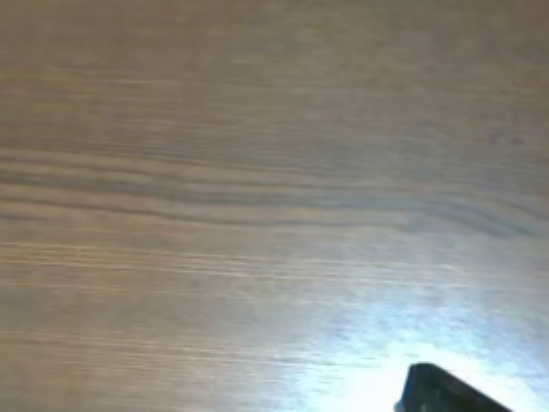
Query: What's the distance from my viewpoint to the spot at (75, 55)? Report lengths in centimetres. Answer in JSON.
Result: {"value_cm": 30.7}
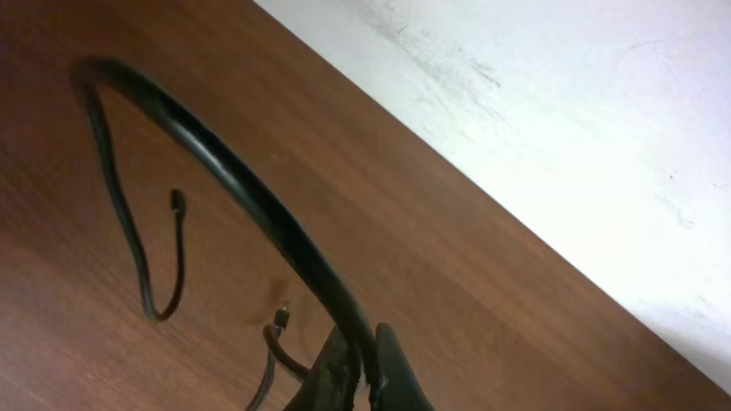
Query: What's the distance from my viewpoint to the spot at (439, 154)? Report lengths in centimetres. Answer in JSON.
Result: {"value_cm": 59.3}
